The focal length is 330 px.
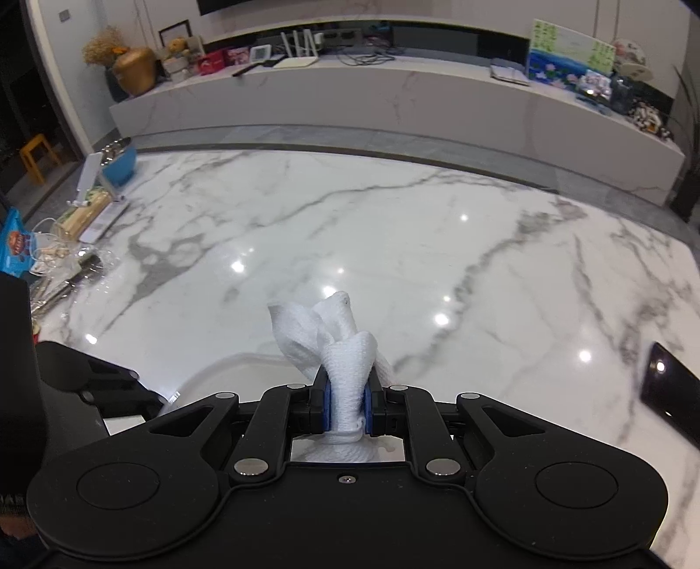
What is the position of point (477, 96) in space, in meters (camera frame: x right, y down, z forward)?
(0.493, -0.760, 1.024)

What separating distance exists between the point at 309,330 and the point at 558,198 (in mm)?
418

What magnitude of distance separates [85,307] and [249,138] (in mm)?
1388

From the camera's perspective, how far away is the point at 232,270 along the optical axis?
1.137ft

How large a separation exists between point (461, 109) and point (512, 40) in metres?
0.47

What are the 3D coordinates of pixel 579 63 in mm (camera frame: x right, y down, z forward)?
(953, -958, 837)

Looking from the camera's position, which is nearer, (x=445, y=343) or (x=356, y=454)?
(x=356, y=454)

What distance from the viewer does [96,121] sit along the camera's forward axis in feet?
5.57

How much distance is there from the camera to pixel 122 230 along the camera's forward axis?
0.43m

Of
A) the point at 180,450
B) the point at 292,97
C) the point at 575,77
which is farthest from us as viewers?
the point at 292,97

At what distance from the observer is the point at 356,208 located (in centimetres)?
38.8

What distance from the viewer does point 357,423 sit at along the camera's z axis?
0.10 metres

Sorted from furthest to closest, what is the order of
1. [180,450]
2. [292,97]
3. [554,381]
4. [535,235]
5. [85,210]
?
[292,97], [85,210], [535,235], [554,381], [180,450]

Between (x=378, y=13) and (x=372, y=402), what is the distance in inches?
62.61

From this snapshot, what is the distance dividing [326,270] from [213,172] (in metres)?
0.31

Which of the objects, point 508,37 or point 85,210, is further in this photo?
point 508,37

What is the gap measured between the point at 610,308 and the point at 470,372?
0.19 meters

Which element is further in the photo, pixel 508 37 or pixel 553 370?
pixel 508 37

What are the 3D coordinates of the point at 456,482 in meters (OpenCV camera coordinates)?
(0.020, 0.035, 0.051)

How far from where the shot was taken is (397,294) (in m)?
0.31

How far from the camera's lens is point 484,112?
106.8cm

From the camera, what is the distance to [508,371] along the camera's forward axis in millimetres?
251

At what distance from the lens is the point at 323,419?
96 mm
